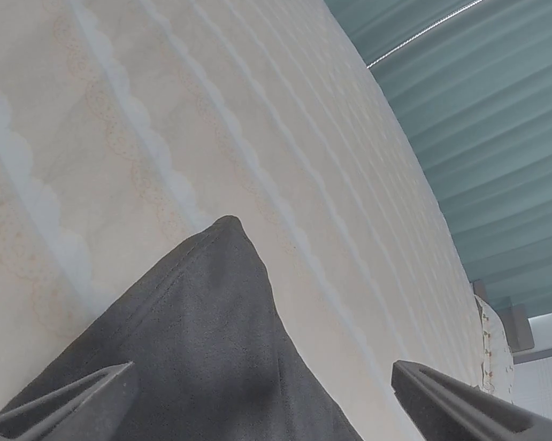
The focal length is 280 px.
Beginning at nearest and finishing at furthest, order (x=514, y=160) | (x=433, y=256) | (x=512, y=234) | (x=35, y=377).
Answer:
(x=35, y=377)
(x=433, y=256)
(x=514, y=160)
(x=512, y=234)

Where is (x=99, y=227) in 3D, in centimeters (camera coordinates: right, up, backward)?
(-8.3, -0.3, -11.7)

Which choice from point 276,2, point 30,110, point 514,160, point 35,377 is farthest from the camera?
point 514,160

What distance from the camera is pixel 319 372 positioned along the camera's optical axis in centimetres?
19.1

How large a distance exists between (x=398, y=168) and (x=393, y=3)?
101.5 centimetres

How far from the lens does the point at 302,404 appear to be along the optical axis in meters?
0.159

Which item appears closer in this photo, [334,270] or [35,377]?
[35,377]

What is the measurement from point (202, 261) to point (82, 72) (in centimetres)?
13.4

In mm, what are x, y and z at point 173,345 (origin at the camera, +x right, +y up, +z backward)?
(-48, -59, -119)

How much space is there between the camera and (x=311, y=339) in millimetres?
197

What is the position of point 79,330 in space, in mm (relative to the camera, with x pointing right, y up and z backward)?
(-82, -45, -95)

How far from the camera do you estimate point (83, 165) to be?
12.0 cm

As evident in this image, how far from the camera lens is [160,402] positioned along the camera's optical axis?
0.104 meters

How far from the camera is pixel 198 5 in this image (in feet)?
0.816

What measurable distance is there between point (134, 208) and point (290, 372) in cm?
13.6

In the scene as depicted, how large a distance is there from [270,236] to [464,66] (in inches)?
55.30

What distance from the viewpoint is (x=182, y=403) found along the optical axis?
110 millimetres

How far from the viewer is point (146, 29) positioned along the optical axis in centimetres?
18.0

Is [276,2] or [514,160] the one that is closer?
[276,2]

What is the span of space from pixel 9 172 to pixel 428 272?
640 millimetres

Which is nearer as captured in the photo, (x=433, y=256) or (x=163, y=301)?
(x=163, y=301)

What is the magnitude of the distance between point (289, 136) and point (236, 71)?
0.274 feet

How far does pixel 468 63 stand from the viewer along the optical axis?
40.44 inches
